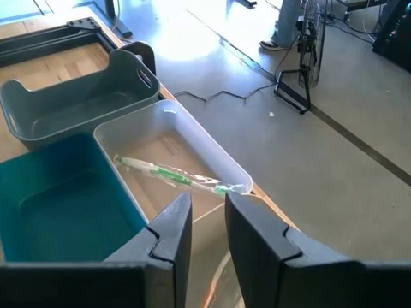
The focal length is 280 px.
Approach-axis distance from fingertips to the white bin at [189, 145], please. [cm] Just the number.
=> 29.1
